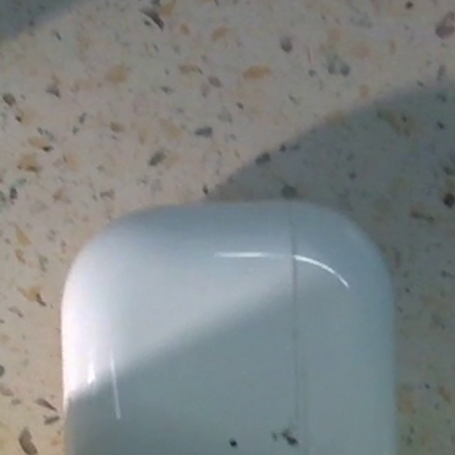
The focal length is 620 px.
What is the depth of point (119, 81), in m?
0.10
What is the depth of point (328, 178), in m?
0.10
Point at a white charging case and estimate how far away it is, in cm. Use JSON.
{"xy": [230, 327], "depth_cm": 7.5}
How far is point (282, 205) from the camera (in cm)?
8.4
